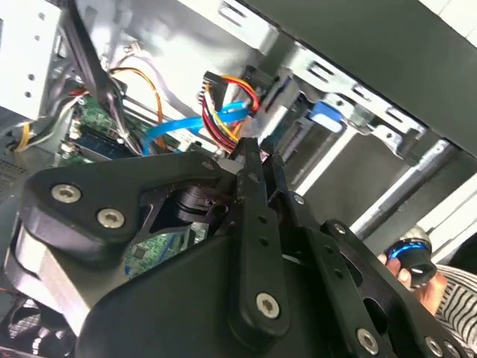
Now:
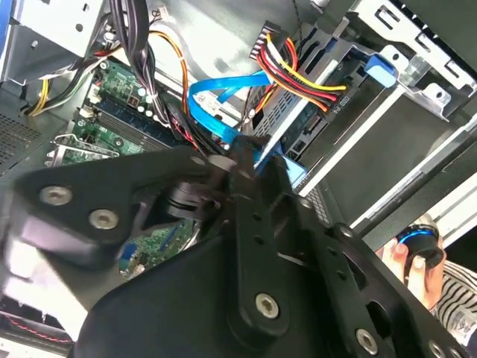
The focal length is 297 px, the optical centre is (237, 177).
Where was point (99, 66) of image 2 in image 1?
[77, 102]
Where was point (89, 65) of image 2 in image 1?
[66, 103]
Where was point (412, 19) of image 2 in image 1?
[345, 72]
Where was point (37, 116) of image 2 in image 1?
[23, 152]
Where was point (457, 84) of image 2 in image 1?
[402, 128]
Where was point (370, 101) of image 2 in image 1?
[324, 141]
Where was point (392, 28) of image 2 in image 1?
[327, 81]
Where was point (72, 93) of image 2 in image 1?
[55, 128]
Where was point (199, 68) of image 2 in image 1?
[176, 98]
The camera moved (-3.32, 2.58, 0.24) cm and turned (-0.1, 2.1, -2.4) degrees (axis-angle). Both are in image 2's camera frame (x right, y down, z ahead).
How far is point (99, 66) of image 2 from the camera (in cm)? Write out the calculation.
In image 1: (77, 102)
Lens distortion: small
Without the rotation = (77, 102) rotated by (0.1, -2.1, 2.4) degrees = (66, 93)
Disparity in x = 66 - 99 = -33 px
Pixels from centre = 66 - 237 = -171 px
Depth = (focal length * move right - pixels from centre * move ahead) / disparity = (297 * (-3.32) - (-171) * 0.24) / (-33) = (-986.04 - (-41.04)) / (-33) = -945 / (-33) = 28.6 cm
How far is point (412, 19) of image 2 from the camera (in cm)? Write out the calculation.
In image 1: (345, 72)
Lens distortion: small
Without the rotation = (345, 72) rotated by (0.1, -2.1, 2.4) degrees = (337, 77)
Disparity in x = 337 - 412 = -75 px
Pixels from centre = 337 - 237 = 100 px
Depth = (focal length * move right - pixels from centre * move ahead) / disparity = (297 * (-3.32) - 100 * 0.24) / (-75) = (-986.04 - 24) / (-75) = -1010.04 / (-75) = 13.5 cm
